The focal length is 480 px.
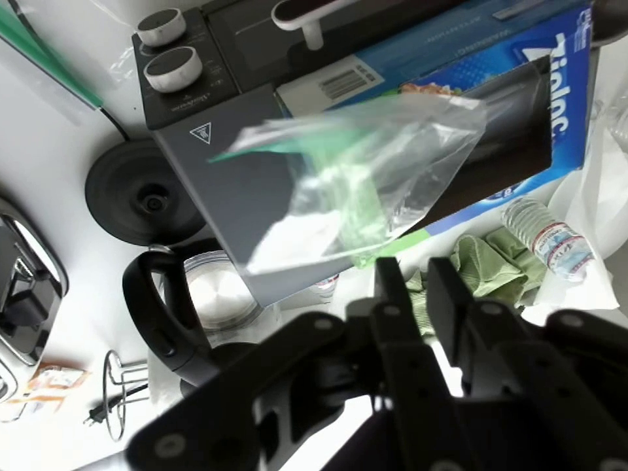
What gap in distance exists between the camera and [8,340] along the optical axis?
462 mm

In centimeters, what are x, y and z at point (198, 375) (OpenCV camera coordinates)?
(-11.9, 14.4, 49.7)

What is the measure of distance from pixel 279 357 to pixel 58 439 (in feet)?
2.747

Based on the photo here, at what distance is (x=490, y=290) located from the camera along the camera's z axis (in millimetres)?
762

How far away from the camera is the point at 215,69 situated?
37.2 centimetres

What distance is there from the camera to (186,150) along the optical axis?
355mm

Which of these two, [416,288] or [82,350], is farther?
[416,288]

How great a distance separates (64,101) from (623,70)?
2.371 ft

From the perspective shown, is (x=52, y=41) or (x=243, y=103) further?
(x=52, y=41)

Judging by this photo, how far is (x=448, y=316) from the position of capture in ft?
0.462

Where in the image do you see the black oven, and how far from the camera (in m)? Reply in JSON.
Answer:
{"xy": [226, 177], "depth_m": 0.376}

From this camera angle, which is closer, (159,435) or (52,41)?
(159,435)

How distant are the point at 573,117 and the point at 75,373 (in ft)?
2.304

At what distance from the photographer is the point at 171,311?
548 millimetres

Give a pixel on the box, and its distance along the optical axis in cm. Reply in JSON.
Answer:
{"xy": [569, 112], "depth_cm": 33.2}

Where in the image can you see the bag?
(357,177)

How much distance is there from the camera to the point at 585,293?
740 millimetres

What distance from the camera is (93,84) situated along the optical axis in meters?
0.498

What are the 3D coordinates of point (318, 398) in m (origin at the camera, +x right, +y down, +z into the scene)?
(0.001, 0.041, 0.122)

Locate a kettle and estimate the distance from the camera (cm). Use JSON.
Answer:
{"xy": [167, 327], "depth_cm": 49.6}

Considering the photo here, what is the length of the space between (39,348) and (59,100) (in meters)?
0.257
